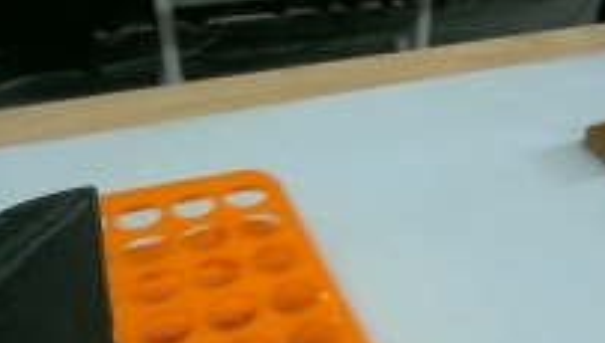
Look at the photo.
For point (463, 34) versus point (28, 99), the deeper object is point (463, 34).
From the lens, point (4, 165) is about 400 mm away.
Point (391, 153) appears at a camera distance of 405 mm.
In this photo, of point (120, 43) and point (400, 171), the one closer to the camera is point (400, 171).
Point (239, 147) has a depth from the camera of 414 mm.
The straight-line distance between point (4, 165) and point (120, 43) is 1864 mm.
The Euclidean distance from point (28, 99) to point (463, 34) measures 1405 mm.
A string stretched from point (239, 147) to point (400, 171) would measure 103 mm.
